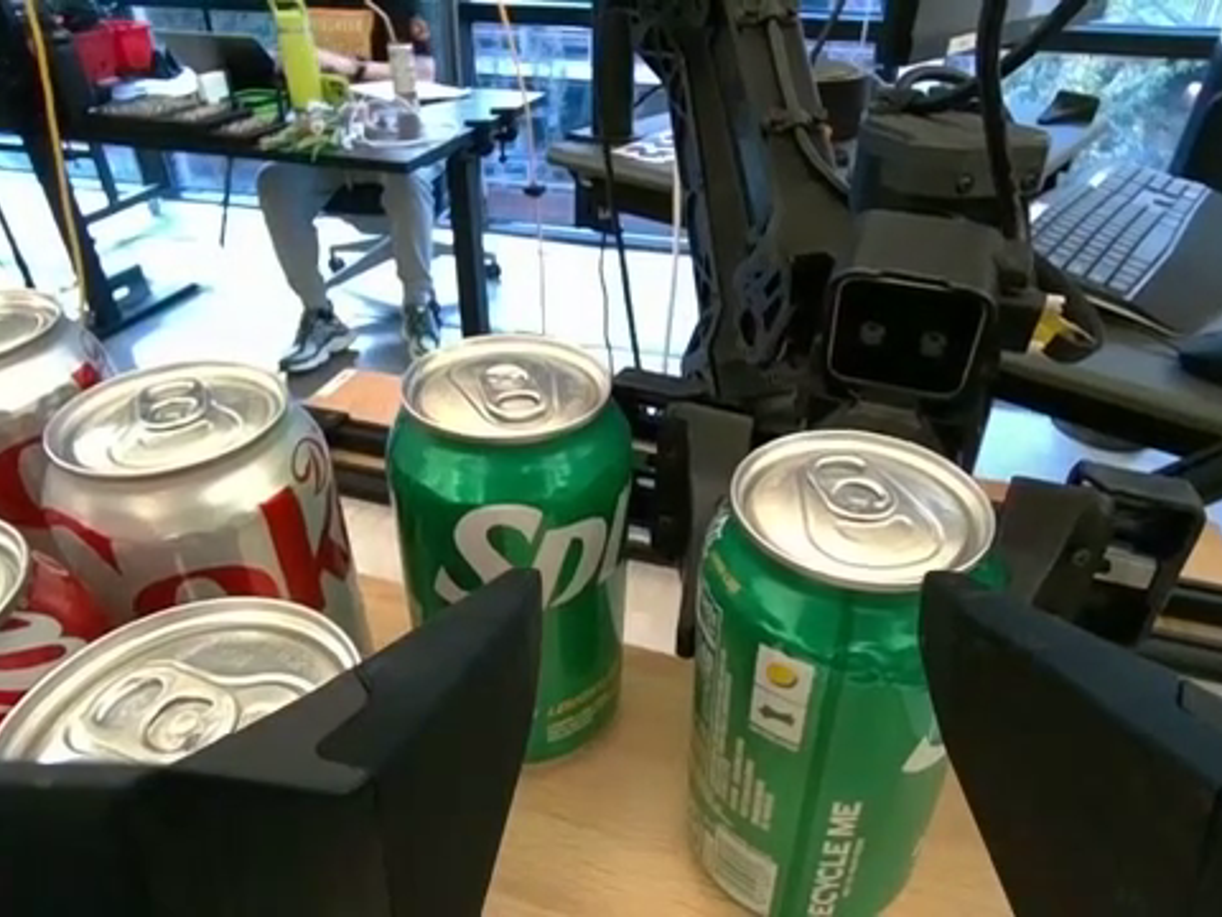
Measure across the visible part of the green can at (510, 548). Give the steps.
Real size ≈ 5.8 cm
Edge pixels: (400, 548), (619, 548)
Apparent size = 619 - 400 = 219 px
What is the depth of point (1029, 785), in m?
0.075
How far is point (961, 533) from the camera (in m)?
0.165
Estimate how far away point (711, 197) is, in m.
0.415
